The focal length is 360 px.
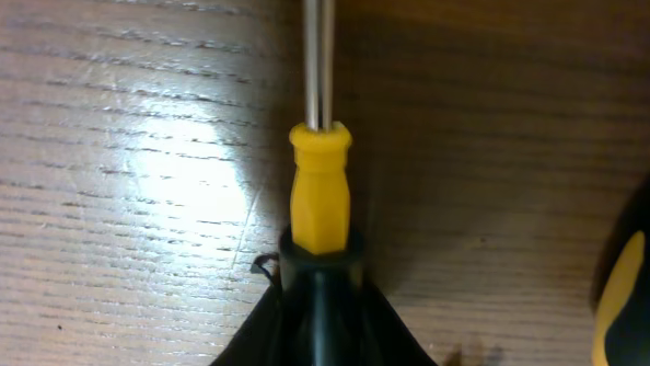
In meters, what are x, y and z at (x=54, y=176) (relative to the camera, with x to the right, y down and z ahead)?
(-0.061, -0.001, 0.078)

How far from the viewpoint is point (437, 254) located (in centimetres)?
9.0

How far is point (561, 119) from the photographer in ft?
0.237

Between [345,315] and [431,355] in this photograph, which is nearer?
[345,315]

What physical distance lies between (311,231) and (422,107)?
33mm

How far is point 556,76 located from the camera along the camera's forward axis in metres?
0.068

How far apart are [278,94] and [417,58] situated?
0.089 feet

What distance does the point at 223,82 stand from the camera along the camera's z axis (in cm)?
6.8

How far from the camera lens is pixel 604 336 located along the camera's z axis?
0.086m

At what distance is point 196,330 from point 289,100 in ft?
0.251

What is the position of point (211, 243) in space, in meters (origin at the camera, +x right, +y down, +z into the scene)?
(-0.028, 0.015, 0.088)

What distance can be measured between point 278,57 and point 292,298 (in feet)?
0.162

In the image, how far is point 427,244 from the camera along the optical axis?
0.088 metres

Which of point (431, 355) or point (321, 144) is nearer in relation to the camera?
point (321, 144)

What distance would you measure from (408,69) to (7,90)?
79 mm

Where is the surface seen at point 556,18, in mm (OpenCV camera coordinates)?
(41, -29, 63)

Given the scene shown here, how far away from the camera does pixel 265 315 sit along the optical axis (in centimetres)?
7.5

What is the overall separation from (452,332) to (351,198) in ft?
0.187

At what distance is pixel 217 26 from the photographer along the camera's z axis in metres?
0.063

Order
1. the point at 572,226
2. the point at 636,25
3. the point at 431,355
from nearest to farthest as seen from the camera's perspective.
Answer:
the point at 636,25 → the point at 572,226 → the point at 431,355

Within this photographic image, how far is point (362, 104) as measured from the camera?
7.0 centimetres

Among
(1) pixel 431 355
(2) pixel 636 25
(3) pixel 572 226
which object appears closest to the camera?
(2) pixel 636 25
